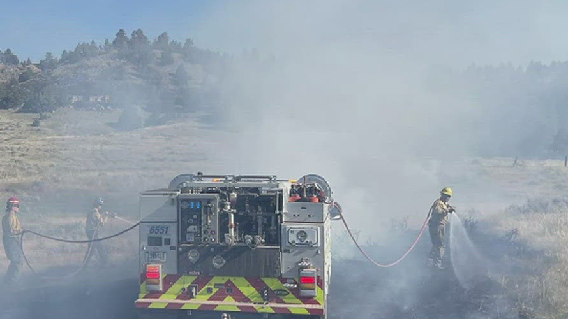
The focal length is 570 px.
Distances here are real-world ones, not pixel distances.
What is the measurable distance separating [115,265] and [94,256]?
1.88 feet

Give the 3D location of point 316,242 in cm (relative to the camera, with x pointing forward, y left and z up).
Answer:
(796, -38, -110)

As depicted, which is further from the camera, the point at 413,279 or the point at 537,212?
the point at 537,212

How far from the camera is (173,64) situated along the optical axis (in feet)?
87.4

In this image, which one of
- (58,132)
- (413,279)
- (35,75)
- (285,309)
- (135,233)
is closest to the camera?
(285,309)

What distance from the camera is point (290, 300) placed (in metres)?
7.88

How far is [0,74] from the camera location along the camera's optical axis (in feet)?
82.7

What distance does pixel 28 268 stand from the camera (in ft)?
37.6

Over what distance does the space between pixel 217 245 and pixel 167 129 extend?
1466 centimetres

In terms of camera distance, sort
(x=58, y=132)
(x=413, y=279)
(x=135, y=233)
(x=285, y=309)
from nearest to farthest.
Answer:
(x=285, y=309)
(x=413, y=279)
(x=135, y=233)
(x=58, y=132)

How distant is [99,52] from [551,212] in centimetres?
1902

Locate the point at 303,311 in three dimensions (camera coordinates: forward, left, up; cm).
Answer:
(777, -21, -197)

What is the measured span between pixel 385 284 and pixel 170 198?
5236 mm

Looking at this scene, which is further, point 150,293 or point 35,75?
point 35,75

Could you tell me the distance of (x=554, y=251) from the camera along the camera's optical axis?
41.3 feet

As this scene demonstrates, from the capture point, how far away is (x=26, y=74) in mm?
24835

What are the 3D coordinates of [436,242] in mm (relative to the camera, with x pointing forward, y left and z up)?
(12572, -2977, -1677)

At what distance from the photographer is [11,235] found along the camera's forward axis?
1026cm

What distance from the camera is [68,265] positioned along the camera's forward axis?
12.0m

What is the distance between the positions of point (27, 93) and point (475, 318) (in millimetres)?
19699

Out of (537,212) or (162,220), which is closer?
(162,220)

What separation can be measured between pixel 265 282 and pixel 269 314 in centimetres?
45

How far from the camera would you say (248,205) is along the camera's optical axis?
8258mm
